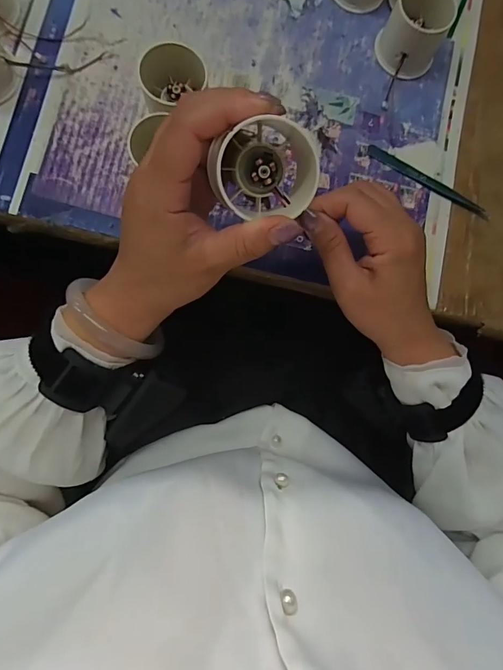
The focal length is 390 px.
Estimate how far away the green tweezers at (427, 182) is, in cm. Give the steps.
Opposite edges: (367, 148), (486, 215)
True size parallel to the image plane ≈ 12.6 cm
Size in the image = sqrt((486 - 367)^2 + (215 - 148)^2) = 137 px
Depth = focal length * true size / size in the image = 390 * 12.6 / 137 = 35.9 cm
